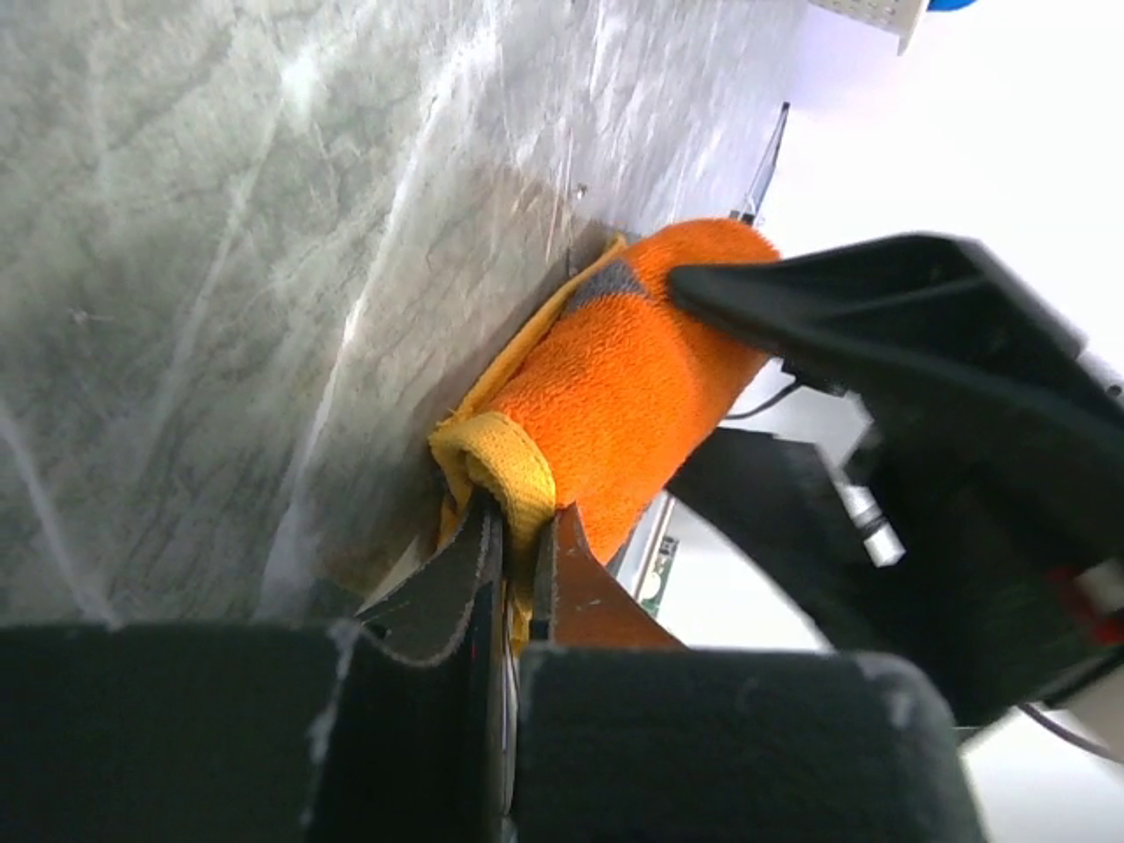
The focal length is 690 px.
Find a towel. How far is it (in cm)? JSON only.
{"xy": [615, 385], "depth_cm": 15.7}
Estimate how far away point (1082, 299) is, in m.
0.763
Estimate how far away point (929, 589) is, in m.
0.188
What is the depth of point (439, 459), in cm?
14.0
